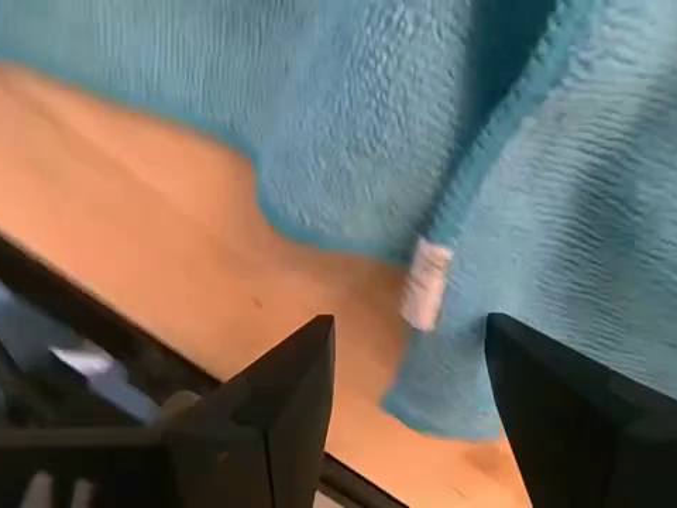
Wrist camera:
farther item, the point at x=217, y=146 vs the point at x=363, y=401 - the point at x=363, y=401
viewer distance to the point at x=442, y=131 - 9.8 cm
camera-to-point at x=648, y=260 distance - 9.9 cm
the point at x=184, y=79 range from camera - 10.7 cm
estimated depth of the point at x=628, y=316 - 10.8 cm
the point at x=605, y=416 range from camera - 5.8 cm
the point at x=628, y=316 to the point at x=648, y=260 dist - 1.6 cm
straight-line distance the point at x=442, y=131 to the point at x=363, y=401 - 9.2 cm
